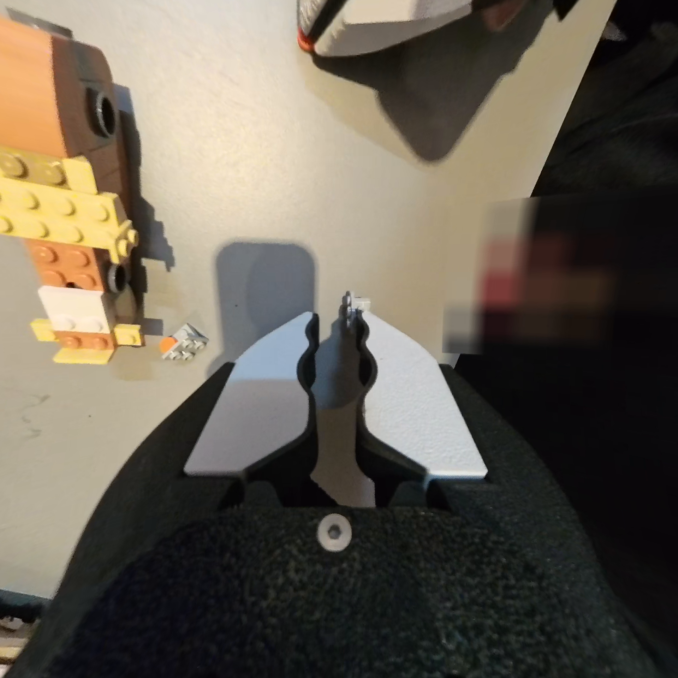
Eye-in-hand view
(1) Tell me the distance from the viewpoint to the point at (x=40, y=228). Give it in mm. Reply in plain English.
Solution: Along the camera's viewing axis, the point at (x=40, y=228) is 82 mm out.
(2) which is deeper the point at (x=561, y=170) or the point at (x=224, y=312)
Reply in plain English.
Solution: From the camera's viewpoint, the farther of the point at (x=561, y=170) and the point at (x=224, y=312) is the point at (x=561, y=170).
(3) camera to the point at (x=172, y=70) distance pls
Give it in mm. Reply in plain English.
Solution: In this image, the depth of the point at (x=172, y=70) is roughly 106 mm.
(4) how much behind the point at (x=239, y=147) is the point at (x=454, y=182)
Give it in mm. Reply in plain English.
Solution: The extra depth of the point at (x=454, y=182) over the point at (x=239, y=147) is 31 mm.
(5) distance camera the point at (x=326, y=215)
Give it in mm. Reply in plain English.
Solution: Relative to the camera, the point at (x=326, y=215) sits at a depth of 140 mm.
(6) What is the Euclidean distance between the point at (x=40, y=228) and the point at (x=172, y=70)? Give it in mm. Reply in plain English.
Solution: The distance separating the point at (x=40, y=228) and the point at (x=172, y=70) is roughly 76 mm.
